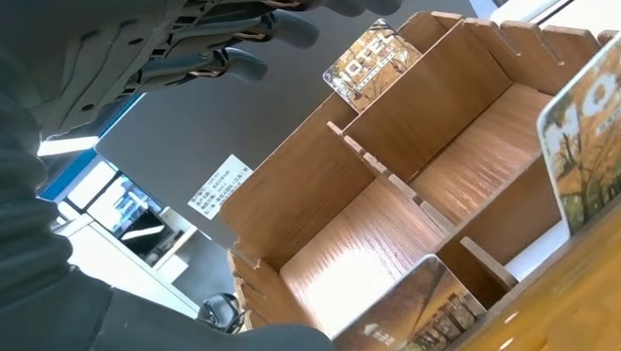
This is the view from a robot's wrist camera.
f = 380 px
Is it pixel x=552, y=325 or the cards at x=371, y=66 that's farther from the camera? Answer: Of pixel x=552, y=325 and the cards at x=371, y=66, the camera is farther from the cards at x=371, y=66.
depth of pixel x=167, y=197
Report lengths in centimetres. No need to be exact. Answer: In this image, the depth of pixel x=167, y=197 is roughly 35 cm.
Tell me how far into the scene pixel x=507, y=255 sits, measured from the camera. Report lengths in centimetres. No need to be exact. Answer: In this image, the depth of pixel x=507, y=255 is roughly 14 cm.
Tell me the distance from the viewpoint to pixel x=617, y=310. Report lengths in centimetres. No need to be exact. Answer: The image puts pixel x=617, y=310 at a depth of 11 cm.
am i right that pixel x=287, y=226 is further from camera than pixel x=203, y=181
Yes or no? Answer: no
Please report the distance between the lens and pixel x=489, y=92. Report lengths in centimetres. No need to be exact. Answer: Seen from the camera, pixel x=489, y=92 lies at a depth of 22 cm.
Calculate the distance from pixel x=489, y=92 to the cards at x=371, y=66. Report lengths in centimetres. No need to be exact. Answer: The vector from pixel x=489, y=92 to the cards at x=371, y=66 has a length of 7 cm.
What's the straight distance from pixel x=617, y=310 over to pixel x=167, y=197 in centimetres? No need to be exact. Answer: Pixel x=167, y=197 lies at a distance from pixel x=617, y=310 of about 33 cm.
